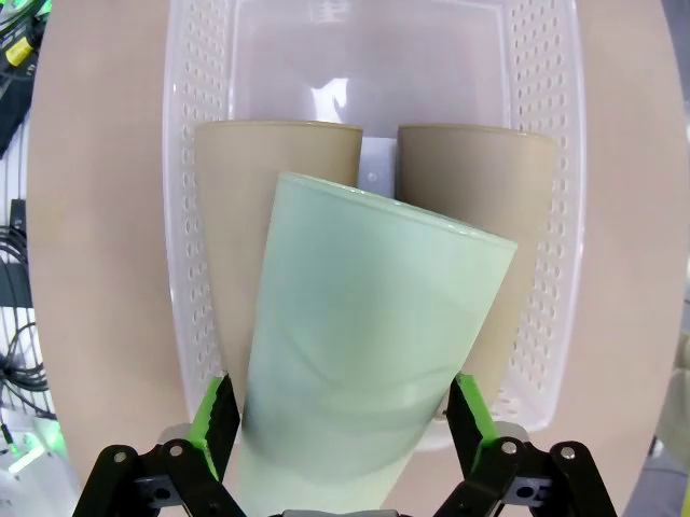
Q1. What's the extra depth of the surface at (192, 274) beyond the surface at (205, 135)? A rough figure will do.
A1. Around 0.03 m.

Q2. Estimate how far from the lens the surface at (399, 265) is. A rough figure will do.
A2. Around 0.10 m.

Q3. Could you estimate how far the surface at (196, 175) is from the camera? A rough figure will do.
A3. Around 0.18 m.

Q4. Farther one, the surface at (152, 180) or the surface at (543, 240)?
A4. The surface at (152, 180).

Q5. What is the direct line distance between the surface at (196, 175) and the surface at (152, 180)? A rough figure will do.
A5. Around 0.09 m.

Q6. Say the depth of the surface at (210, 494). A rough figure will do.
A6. Around 0.08 m.

